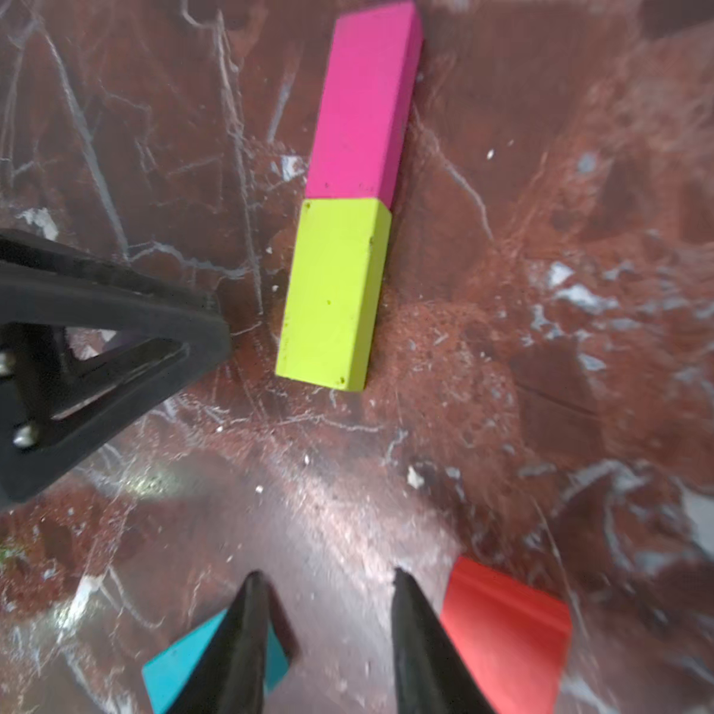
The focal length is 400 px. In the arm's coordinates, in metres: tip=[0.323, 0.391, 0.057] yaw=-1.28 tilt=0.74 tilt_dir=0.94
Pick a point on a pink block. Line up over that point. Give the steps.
Pink block: at (377, 38)
Spot straight below the gripper: (395, 534)
Offset right in the picture ~ 0.002 m
Offset up in the picture ~ 0.153 m
Picture right, in the arm's axes = (cos(yaw), sin(yaw)) = (cos(-1.28), sin(-1.28)) = (0.287, -0.958)
Picture up, in the arm's axes = (-sin(yaw), cos(yaw)) = (0.958, 0.287)
Move = offset right * picture right + offset up * picture up = 0.002 * (0.287, -0.958) + 0.153 * (0.958, 0.287) = (0.147, 0.042) m
New position = tip + move = (0.323, 0.391) + (0.147, 0.042) = (0.470, 0.433) m
Distance to move = sqrt(0.147**2 + 0.042**2) = 0.153 m
Lined up before moving (within 0.02 m)? 0.153 >= 0.02, so no
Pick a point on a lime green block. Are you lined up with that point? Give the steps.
Lime green block: at (341, 234)
Spot straight below the gripper: (395, 534)
Offset right in the picture ~ -0.012 m
Offset up in the picture ~ 0.093 m
Picture right, in the arm's axes = (cos(yaw), sin(yaw)) = (cos(-1.28), sin(-1.28)) = (0.287, -0.958)
Picture up, in the arm's axes = (-sin(yaw), cos(yaw)) = (0.958, 0.287)
Move = offset right * picture right + offset up * picture up = -0.012 * (0.287, -0.958) + 0.093 * (0.958, 0.287) = (0.086, 0.038) m
New position = tip + move = (0.323, 0.391) + (0.086, 0.038) = (0.409, 0.429) m
Distance to move = sqrt(0.086**2 + 0.038**2) = 0.094 m
Lined up (within 0.02 m)? 0.094 >= 0.02, so no
